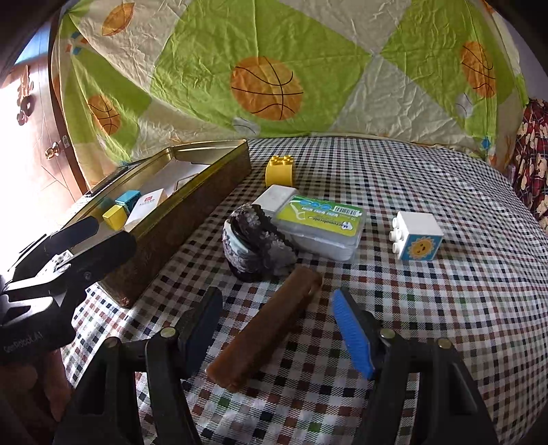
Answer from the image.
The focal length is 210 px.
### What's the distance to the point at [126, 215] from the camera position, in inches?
approximately 9.8 inches

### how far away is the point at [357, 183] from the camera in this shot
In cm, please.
approximately 27.0 centimeters

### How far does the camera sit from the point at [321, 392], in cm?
approximately 9.5 centimeters

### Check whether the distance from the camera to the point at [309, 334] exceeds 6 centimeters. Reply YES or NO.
YES

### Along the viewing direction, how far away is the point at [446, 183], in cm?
approximately 25.7 centimeters

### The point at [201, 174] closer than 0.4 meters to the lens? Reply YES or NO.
YES

